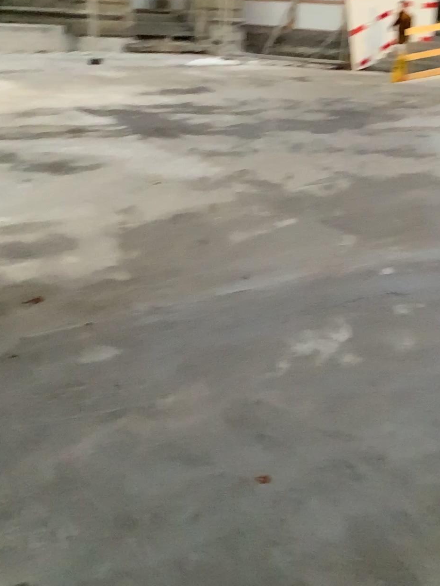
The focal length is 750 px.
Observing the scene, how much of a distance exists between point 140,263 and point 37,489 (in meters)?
2.24

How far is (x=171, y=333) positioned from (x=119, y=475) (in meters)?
1.14

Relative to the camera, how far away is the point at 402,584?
81.2 inches

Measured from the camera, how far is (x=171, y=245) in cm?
488

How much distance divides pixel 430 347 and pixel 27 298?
2.08 meters

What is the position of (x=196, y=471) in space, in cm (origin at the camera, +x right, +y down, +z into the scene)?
(-8, 59, 256)

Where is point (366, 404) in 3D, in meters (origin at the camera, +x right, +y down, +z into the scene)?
(0.58, 0.44, 2.98)

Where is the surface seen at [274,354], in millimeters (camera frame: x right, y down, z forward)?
(246, 276, 3398)

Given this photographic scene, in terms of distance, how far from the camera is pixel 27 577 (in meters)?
2.11

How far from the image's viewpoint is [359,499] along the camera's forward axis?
241cm

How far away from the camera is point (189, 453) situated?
2662 millimetres

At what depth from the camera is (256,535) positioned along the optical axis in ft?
7.42

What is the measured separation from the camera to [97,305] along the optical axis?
155 inches

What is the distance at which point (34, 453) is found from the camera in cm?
267

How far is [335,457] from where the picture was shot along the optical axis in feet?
8.64

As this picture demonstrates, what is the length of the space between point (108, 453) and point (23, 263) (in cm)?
217
